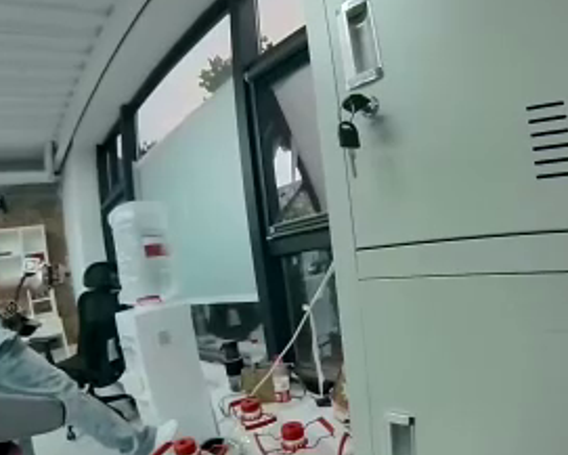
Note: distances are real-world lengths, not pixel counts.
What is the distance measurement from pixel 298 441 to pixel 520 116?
857 mm

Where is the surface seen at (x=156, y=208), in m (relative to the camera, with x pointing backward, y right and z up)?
(-1.543, -0.621, 0.106)

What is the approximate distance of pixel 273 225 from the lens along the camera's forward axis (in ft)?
4.928

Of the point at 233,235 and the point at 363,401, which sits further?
the point at 233,235

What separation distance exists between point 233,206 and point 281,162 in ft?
1.301

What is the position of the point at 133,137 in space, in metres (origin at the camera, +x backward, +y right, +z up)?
(-2.899, -1.384, 0.866)

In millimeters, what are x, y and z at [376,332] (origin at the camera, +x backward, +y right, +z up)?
(-307, 96, -107)

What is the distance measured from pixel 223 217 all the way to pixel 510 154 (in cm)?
169.8

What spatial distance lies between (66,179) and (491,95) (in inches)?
177.21

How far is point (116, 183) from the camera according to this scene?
3265 mm

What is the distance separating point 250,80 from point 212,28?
2.469 ft

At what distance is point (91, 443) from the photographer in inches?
69.01

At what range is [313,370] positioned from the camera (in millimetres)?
1392

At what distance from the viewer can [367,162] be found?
0.320m

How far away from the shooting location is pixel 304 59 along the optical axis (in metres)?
1.427

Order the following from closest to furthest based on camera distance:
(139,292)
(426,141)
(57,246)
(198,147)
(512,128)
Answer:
1. (512,128)
2. (426,141)
3. (139,292)
4. (198,147)
5. (57,246)

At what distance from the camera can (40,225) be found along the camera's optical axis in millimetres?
3652

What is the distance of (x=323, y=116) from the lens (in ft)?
1.181

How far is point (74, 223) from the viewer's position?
136.47 inches

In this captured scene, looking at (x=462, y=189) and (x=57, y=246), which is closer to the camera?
(x=462, y=189)

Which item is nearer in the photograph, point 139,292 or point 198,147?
point 139,292

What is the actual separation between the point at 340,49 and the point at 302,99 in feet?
3.845

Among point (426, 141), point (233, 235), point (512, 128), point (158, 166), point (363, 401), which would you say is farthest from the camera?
point (158, 166)
